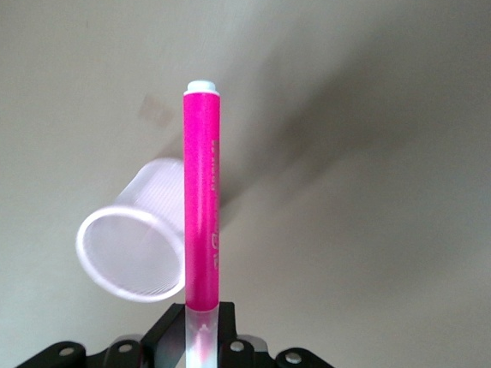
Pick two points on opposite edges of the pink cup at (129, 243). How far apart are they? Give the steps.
Real span ≈ 9.7 cm
Edge pixels: (129, 184), (130, 300)
Span in pixels = √((130 − 129)² + (300 − 184)²) = 116 px
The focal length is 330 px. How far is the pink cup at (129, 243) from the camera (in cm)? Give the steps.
Depth = focal length × real span ÷ span in pixels = 330 × 9.7 ÷ 116 = 27.6 cm
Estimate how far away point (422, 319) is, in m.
0.344
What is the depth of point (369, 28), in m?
0.222
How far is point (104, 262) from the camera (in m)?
0.269
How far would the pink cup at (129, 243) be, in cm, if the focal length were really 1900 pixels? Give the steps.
Depth = focal length × real span ÷ span in pixels = 1900 × 9.7 ÷ 116 = 158.9 cm
